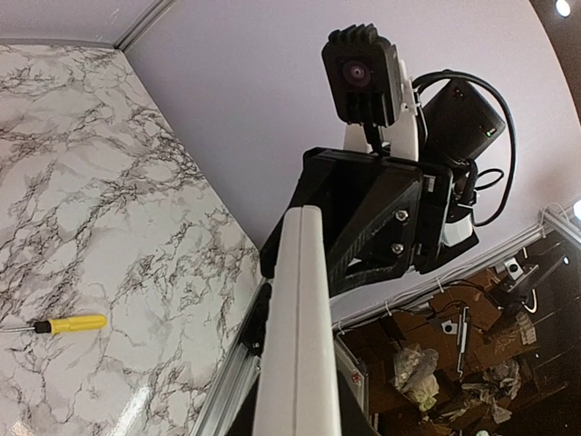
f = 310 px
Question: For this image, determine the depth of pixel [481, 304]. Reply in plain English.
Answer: Approximately 219.9cm.

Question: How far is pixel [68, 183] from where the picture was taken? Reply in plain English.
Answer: Its depth is about 37.4cm.

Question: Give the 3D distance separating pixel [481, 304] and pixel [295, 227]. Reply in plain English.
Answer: It's about 268.5cm.

